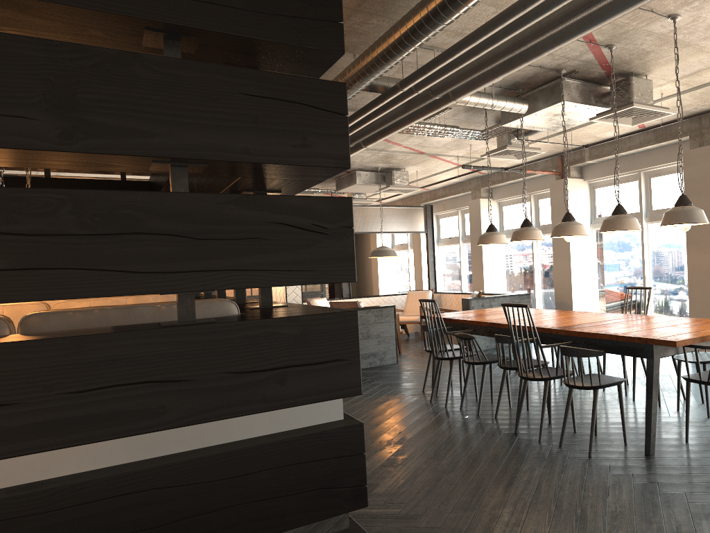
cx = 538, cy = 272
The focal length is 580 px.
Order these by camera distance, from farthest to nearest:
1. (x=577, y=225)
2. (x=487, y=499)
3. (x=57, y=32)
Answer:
(x=577, y=225), (x=487, y=499), (x=57, y=32)

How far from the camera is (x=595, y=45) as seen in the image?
4771 millimetres

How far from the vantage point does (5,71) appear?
4.73 feet

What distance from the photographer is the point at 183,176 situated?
1773 mm

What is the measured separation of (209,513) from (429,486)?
195 centimetres

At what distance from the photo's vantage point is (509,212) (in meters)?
11.7

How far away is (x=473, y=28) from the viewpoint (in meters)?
4.30

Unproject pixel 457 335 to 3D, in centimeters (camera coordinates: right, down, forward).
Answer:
(-74, 58, 529)

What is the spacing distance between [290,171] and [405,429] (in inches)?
129

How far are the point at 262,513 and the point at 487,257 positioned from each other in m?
9.95

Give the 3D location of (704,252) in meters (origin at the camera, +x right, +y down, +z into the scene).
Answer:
(2.10, -0.24, 7.25)

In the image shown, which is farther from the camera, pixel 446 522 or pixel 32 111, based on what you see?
pixel 446 522

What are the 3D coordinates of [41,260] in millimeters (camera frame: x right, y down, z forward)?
(-1273, -30, 1478)

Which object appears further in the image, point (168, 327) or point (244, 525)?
point (244, 525)

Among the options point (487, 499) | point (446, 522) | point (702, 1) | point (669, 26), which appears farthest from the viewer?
point (669, 26)

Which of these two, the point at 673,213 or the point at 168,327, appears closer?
the point at 168,327

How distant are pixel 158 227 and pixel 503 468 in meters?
2.70

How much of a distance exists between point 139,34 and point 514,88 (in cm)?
438

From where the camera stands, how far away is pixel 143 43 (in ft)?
5.82

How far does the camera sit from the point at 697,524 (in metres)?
2.85

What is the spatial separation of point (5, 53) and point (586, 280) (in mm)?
8414

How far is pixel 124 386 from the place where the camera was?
1.58 meters

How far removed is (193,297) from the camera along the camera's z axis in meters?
1.79
